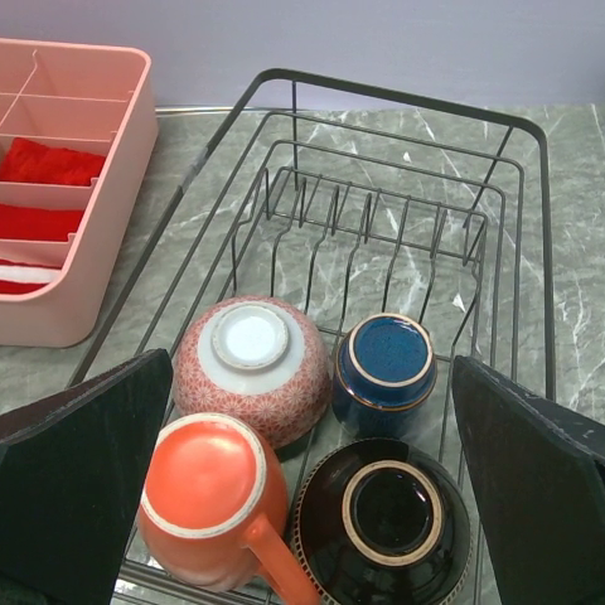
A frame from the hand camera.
Would someone who claims the orange mug at pixel (206, 498) lies right of the image centre be mistaken? Answer in JSON. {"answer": "yes"}
Poking the orange mug at pixel (206, 498) so it drifts away from the small dark blue cup at pixel (387, 363): left or right side, as the camera sees it? Answer in JSON. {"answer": "right"}
With 12 o'clock as straight ahead, which is closer to the direction of the pink compartment tray at pixel (29, 214) for a viewer in front of the camera looking back at it: 9 o'clock or 3 o'clock? Answer in JSON. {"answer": "3 o'clock"}
For a loop over y counting up from 0 in top-left-origin pixel coordinates, which is reached first, the orange mug at pixel (206, 498) or the small dark blue cup at pixel (387, 363)? Answer in JSON. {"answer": "the small dark blue cup"}
If the pink compartment tray at pixel (29, 214) were shoved to the left across the picture, would it head toward the middle or the edge? Answer in JSON. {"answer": "the edge"}
